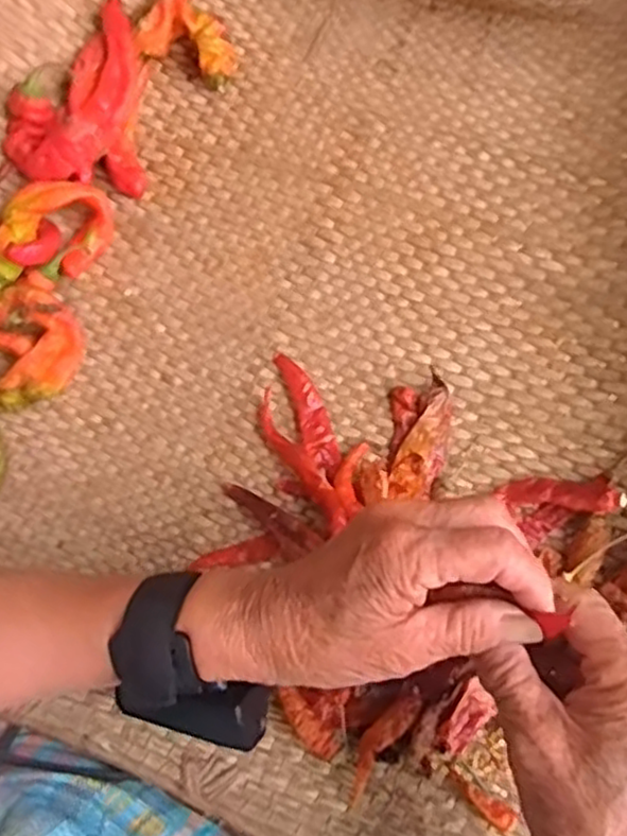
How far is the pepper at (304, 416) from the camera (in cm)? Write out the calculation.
Endpoints: (289, 356), (330, 481)
Actual size ≈ 8.1 cm
Apparent size = √((330 − 289)² + (481 − 356)²) = 132 px
Focal length ≈ 750 px
Distance from the camera = focal length × actual size / apparent size = 750 × 8.1 / 132 = 46.0 cm
